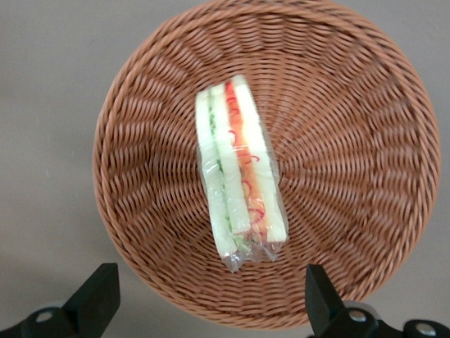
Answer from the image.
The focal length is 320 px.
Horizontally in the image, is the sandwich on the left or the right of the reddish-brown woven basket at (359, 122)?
Left.
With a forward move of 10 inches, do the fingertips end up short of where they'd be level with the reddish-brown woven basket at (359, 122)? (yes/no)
No.
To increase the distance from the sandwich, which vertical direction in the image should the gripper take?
Down.
